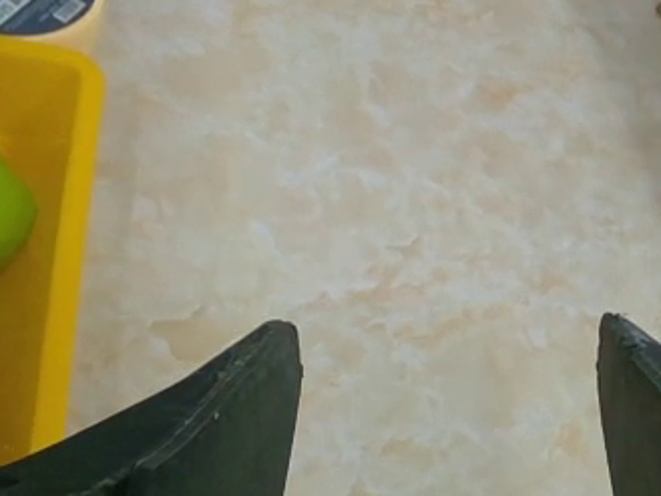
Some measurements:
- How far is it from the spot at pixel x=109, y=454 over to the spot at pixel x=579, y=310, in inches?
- approximately 18.6 in
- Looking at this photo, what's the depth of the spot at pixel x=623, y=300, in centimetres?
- approximately 53.4 cm
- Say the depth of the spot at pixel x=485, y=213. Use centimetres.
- approximately 53.3 cm
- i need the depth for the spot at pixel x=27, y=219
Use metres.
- approximately 0.383 m
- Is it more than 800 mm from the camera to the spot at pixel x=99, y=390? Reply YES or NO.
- NO
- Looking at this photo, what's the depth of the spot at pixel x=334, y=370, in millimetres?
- approximately 440 mm
